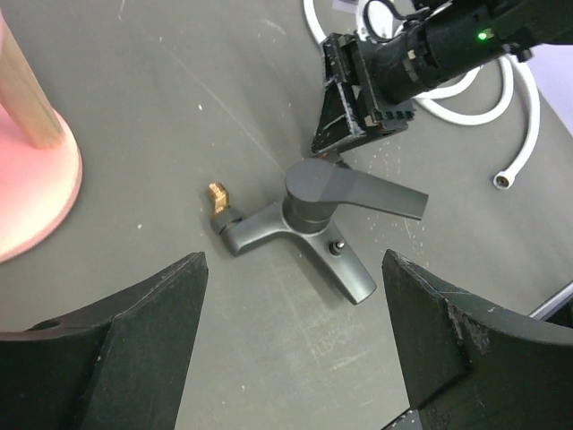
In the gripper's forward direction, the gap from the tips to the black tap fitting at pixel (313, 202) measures 4.9 inches.
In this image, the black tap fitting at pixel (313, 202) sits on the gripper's right.
